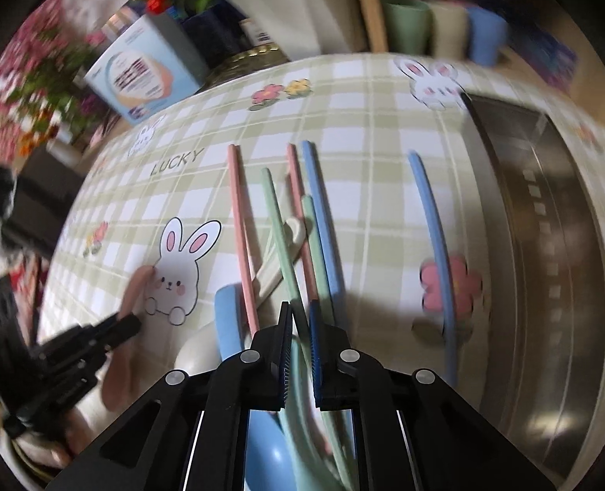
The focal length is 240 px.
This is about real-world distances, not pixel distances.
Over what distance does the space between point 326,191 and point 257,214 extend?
0.054 meters

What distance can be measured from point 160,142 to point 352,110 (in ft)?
0.908

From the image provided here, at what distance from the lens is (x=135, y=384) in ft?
0.490

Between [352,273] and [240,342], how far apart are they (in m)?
0.075

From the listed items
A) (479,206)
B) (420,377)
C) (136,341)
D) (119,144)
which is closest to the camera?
(420,377)

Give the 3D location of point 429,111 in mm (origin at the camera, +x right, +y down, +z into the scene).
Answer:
(116, -123, 173)

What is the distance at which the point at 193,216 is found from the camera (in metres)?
0.198

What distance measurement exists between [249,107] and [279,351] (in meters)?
0.270

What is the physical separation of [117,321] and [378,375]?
0.638 feet

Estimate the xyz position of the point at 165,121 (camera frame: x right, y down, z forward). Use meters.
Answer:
(-0.235, -0.215, 0.326)

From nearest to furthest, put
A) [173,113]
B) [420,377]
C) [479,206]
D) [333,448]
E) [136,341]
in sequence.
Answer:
[420,377] → [333,448] → [479,206] → [136,341] → [173,113]

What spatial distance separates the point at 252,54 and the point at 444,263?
0.562m

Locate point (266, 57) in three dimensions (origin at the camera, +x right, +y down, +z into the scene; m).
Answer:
(-0.071, -0.387, 0.378)

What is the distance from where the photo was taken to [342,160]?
6.88 inches

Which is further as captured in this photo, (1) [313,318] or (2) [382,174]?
(2) [382,174]

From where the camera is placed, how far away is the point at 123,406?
134 mm

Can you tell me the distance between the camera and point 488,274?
113 millimetres

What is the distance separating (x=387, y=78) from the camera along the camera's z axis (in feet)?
0.660

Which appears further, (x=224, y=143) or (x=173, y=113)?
(x=173, y=113)

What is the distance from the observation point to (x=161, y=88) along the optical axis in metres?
0.377

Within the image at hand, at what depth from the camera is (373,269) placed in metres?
0.136

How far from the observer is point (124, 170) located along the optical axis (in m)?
0.306

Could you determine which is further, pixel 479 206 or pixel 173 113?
pixel 173 113
